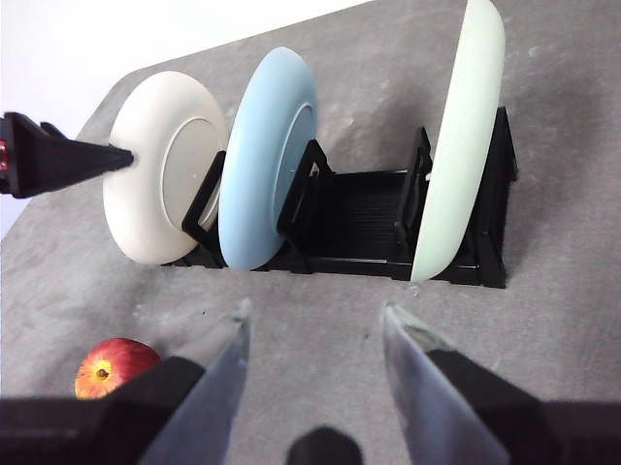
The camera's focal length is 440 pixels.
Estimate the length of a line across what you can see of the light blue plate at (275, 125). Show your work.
Real span ≈ 18.0 cm
Edge pixels: (233, 267), (296, 55)
Span in the image = √((296 - 233)² + (267 - 55)²) = 221 px
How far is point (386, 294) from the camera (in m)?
0.383
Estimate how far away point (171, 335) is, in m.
0.471
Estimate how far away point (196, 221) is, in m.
0.453
